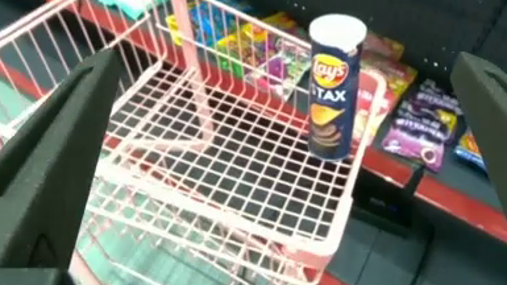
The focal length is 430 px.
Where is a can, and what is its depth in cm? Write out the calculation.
Location: (333, 91)
Endpoints: (309, 84), (356, 90)
Apparent size = sqrt((356 - 309)**2 + (90 - 84)**2) = 47 px
Real size ~ 6.2 cm
Distance from the camera = focal length * real size / apparent size = 430 * 6.2 / 47 = 56.7 cm
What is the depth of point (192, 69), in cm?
80.4
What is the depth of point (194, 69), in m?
0.804
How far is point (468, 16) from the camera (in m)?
0.870
